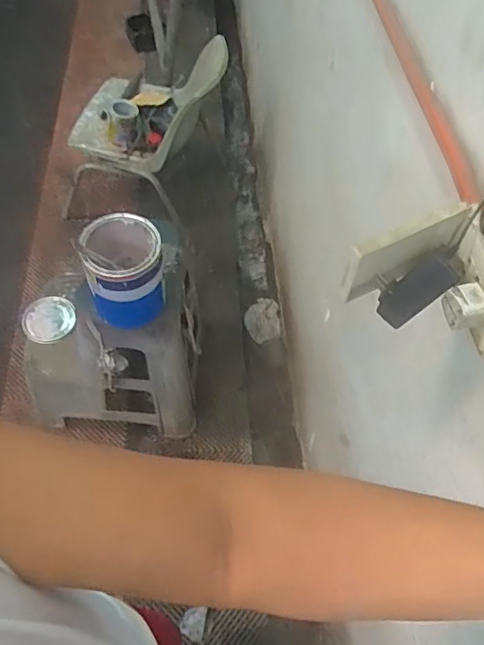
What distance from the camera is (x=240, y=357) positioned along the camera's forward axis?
204.5cm

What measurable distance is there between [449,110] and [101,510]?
25.10 inches

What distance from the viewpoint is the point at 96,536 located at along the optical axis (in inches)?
11.08

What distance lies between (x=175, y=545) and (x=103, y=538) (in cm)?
4.4

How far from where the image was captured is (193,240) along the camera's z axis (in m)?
2.113

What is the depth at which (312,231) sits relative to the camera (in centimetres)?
192.7

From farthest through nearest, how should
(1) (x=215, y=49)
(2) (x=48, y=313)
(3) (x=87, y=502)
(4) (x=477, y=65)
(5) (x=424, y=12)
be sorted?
(1) (x=215, y=49) > (2) (x=48, y=313) > (5) (x=424, y=12) > (4) (x=477, y=65) > (3) (x=87, y=502)

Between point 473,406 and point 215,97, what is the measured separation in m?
2.405

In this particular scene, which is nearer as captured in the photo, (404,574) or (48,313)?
(404,574)

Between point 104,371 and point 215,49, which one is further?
point 215,49

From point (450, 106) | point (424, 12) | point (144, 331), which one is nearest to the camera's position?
point (450, 106)

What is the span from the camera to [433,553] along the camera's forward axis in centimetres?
30.7

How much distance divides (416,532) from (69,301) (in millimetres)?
1372

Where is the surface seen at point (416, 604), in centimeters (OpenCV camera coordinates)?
(10.4, 16.7, 31.1)

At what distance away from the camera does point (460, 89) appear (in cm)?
64.6

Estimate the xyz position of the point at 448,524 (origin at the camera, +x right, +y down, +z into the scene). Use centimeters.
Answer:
(12.3, 12.0, 31.2)

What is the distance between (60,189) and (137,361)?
1.149 meters

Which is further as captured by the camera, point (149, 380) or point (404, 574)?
point (149, 380)

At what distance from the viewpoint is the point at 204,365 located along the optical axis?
2.044 meters

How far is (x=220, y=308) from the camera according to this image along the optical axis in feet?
6.592

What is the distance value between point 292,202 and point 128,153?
0.625 m

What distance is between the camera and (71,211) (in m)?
2.130

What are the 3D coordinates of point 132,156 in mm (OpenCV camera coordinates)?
(-389, -586, 1830)
